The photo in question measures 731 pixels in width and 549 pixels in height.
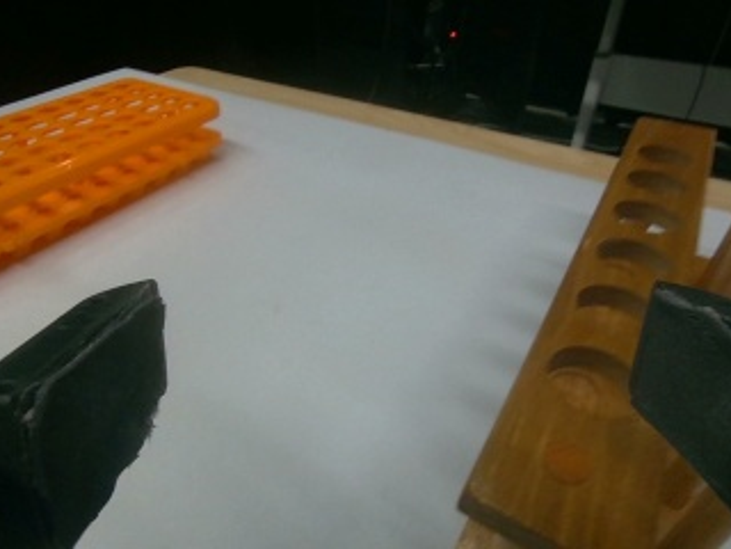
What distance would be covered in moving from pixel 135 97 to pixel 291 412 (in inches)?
12.58

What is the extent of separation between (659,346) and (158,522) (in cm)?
17.6

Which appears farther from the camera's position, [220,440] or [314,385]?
[314,385]

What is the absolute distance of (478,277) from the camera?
29.2 cm

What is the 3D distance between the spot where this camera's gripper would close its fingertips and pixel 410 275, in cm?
18.2

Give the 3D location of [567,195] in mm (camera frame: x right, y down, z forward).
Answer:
(146, -57, 366)

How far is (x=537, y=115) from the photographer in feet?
6.900

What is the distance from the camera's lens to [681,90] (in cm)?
144.5

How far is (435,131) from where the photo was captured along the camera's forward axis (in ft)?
1.676

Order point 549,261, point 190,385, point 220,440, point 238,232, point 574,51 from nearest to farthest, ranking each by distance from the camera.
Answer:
point 220,440 < point 190,385 < point 549,261 < point 238,232 < point 574,51

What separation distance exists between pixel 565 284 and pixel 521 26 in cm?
168.0

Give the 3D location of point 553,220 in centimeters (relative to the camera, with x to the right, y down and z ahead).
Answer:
(12.7, -3.6, 34.0)

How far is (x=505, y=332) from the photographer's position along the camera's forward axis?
10.10 inches

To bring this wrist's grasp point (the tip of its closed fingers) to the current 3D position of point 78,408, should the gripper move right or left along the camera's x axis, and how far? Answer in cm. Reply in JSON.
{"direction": "left", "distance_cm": 4.1}

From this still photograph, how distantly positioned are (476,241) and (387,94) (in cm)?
142.6

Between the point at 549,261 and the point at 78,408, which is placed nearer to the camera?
the point at 78,408

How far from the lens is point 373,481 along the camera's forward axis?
19.3cm

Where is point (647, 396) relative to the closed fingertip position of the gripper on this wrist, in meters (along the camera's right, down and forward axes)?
(0.043, 0.014, -0.028)

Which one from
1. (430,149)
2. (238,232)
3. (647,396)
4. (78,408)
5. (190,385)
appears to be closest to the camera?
(78,408)

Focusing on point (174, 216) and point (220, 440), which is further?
point (174, 216)

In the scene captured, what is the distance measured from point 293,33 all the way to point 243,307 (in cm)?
150.0

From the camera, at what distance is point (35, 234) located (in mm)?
302

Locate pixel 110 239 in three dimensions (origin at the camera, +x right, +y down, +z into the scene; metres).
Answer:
(-0.170, -0.024, 0.324)

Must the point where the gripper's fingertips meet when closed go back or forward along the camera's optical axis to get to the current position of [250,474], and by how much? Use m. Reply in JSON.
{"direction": "forward", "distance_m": 0.082}

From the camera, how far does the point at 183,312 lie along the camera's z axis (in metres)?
0.269

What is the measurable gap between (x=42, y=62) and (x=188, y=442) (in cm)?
121.0

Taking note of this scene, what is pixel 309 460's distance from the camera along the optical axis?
0.656 feet
